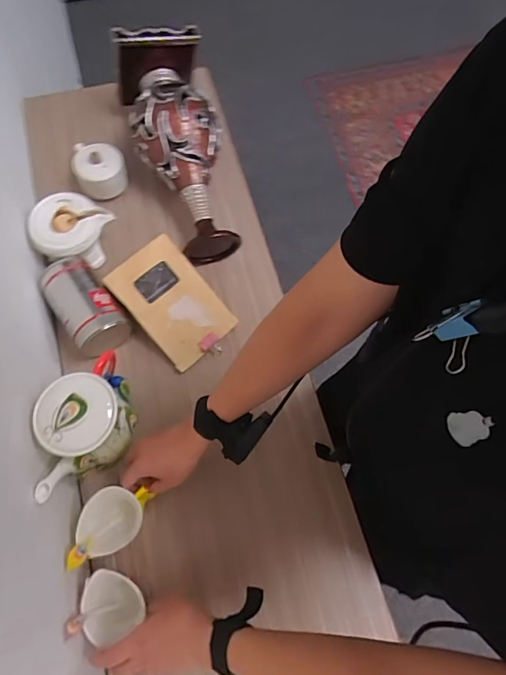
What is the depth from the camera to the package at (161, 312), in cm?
74.4
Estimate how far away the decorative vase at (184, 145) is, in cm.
79.0
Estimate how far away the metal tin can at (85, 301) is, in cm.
72.9
